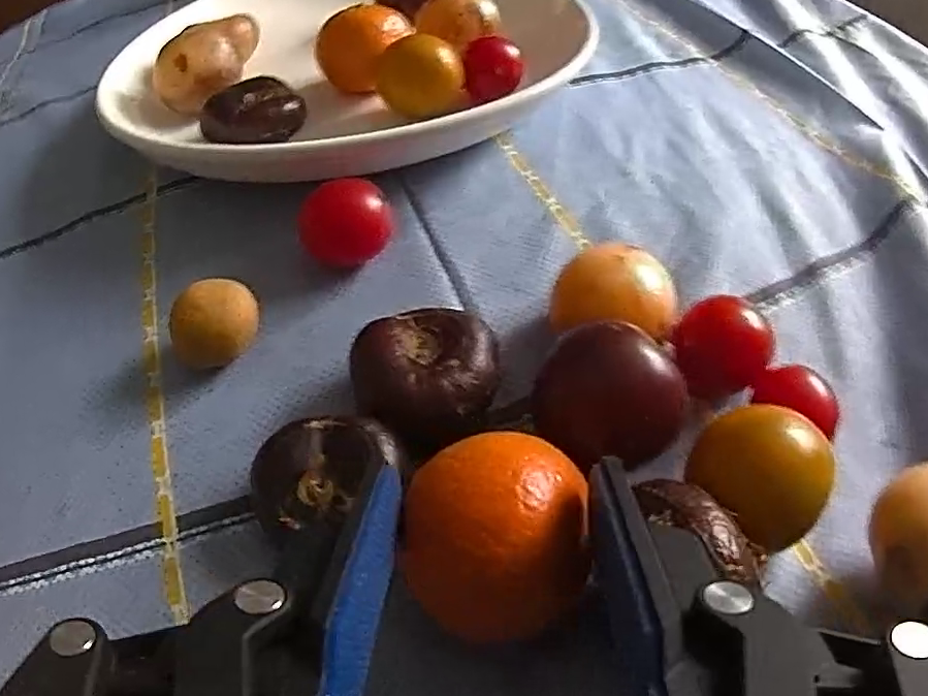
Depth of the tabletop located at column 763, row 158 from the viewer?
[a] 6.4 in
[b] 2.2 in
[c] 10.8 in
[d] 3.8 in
c

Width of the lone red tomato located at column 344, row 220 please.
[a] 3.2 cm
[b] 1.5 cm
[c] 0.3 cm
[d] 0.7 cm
a

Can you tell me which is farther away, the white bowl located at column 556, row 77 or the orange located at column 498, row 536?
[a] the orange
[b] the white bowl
b

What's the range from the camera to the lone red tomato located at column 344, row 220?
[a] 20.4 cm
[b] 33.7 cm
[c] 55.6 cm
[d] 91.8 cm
a

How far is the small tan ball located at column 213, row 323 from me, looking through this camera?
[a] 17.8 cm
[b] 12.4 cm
a

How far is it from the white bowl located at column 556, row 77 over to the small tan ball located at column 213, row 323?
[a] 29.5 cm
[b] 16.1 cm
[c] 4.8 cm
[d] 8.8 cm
b

